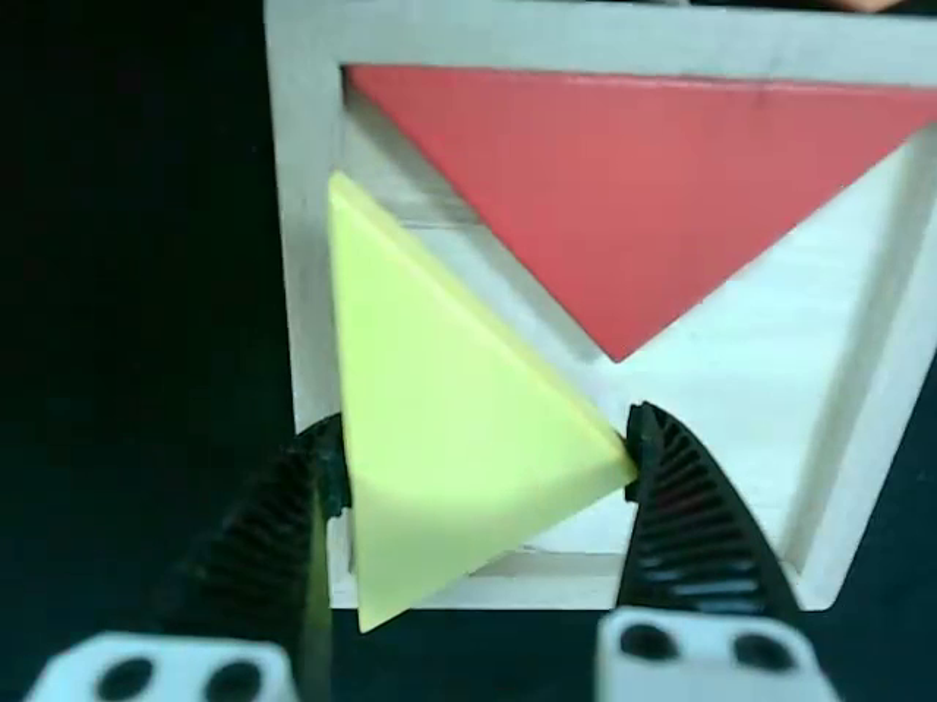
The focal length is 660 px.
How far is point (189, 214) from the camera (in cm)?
13.2
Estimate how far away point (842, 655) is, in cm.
19.6
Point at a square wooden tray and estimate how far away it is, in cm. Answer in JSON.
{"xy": [302, 221], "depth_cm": 13.0}
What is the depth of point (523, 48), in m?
0.12
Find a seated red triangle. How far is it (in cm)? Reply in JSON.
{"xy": [631, 177], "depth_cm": 12.9}
